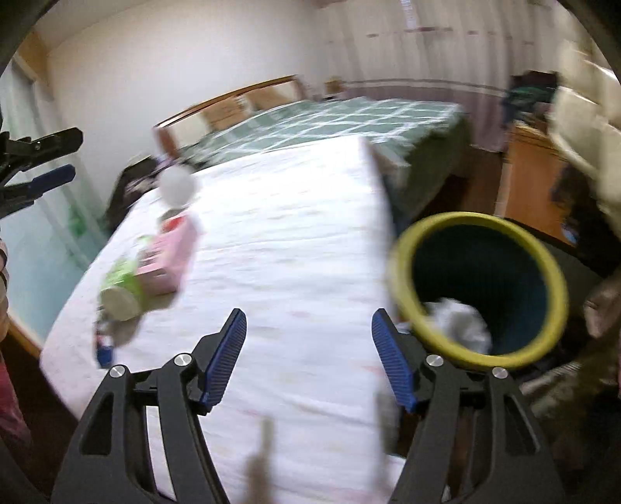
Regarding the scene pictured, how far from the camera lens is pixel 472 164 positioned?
1.87 m

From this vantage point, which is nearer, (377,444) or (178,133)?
(377,444)

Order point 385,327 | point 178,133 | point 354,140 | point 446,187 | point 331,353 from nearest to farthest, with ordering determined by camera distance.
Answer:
point 385,327 < point 331,353 < point 354,140 < point 446,187 < point 178,133

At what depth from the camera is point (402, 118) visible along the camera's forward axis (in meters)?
1.19

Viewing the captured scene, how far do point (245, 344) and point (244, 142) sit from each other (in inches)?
69.98

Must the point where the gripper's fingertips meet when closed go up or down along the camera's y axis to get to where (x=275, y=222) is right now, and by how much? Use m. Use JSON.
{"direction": "up", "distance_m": 0.075}

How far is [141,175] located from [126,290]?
80.37 inches

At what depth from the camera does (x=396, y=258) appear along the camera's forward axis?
0.876ft

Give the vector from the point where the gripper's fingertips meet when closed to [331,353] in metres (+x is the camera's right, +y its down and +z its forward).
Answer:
(0.015, 0.034, 0.027)

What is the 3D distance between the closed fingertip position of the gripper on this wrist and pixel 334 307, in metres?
0.06

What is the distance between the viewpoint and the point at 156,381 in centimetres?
6.1

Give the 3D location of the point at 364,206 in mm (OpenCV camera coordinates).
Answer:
(69, -58, 283)

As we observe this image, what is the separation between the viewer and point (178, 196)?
0.42m

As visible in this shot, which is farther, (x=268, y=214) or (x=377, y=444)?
(x=268, y=214)

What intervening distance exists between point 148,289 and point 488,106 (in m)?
3.06

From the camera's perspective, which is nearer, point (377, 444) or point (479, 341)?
point (377, 444)

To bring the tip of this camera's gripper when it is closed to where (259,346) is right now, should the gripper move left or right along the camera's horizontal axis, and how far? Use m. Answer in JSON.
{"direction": "left", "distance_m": 0.040}

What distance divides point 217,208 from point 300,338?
0.30 metres

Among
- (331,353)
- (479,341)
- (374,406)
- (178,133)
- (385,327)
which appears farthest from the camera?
(178,133)

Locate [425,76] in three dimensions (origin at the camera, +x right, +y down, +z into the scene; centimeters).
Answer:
(138.6, -209.4, 198.6)

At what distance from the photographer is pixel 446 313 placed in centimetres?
29.7

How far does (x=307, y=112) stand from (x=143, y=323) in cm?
240.8

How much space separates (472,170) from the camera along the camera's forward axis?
1.80m

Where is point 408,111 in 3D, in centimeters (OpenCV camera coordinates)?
(71.3, -100.8, 136.9)

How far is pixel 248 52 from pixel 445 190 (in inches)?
105.84

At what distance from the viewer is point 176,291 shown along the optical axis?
0.807 ft

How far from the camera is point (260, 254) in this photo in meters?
0.26
